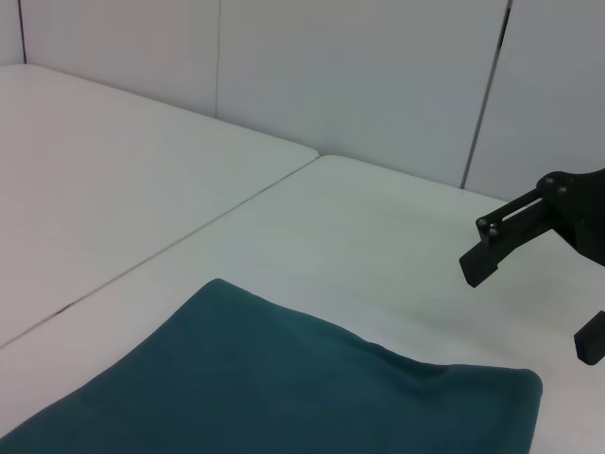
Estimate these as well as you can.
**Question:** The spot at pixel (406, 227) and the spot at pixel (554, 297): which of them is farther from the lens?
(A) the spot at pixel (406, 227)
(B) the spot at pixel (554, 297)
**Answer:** A

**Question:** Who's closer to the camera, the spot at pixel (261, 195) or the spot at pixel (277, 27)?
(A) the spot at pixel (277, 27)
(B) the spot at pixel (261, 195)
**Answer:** B

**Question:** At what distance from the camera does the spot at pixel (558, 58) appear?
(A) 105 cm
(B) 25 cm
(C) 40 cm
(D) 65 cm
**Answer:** D

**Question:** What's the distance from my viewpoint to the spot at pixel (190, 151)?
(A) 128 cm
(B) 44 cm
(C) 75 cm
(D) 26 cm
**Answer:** C

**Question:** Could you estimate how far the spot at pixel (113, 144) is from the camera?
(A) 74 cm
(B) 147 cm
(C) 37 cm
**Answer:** A

